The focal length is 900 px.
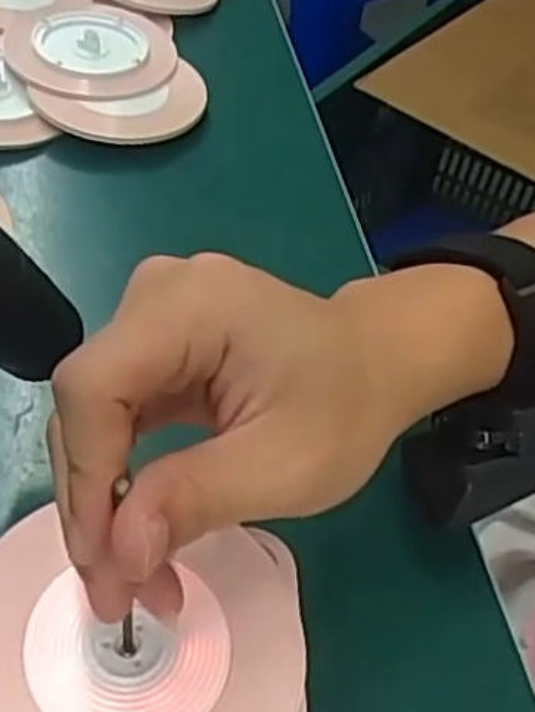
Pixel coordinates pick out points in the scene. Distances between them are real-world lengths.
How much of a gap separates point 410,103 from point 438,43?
0.442ft

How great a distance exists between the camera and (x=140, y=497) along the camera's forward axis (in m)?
0.215

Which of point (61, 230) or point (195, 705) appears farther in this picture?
point (61, 230)

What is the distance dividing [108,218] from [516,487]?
0.799ft

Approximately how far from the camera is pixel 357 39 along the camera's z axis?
4.519 ft

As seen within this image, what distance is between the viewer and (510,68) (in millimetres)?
1140

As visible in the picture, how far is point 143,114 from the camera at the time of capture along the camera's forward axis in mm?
494

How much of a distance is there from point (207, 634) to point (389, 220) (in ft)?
4.184

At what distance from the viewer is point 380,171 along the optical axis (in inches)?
54.63

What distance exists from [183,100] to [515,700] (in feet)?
1.136

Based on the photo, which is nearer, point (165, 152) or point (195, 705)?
point (195, 705)

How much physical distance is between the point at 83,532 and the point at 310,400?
0.068 metres

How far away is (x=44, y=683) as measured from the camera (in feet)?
0.852

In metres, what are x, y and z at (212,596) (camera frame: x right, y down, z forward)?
(-0.017, 0.073, 0.280)

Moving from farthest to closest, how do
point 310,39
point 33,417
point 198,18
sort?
1. point 310,39
2. point 198,18
3. point 33,417

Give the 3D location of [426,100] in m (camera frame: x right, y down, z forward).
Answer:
(0.190, -0.307, 1.091)

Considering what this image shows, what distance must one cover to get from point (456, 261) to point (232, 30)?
1.052ft

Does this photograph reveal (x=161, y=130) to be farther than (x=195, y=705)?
Yes

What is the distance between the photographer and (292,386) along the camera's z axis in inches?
9.51

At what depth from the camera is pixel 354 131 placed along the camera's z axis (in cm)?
129.1

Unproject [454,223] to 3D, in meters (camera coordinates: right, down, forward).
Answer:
(0.297, -0.214, 1.465)

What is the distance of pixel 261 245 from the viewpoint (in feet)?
1.548

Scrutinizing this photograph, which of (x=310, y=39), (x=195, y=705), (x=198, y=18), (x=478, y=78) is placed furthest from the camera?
(x=310, y=39)
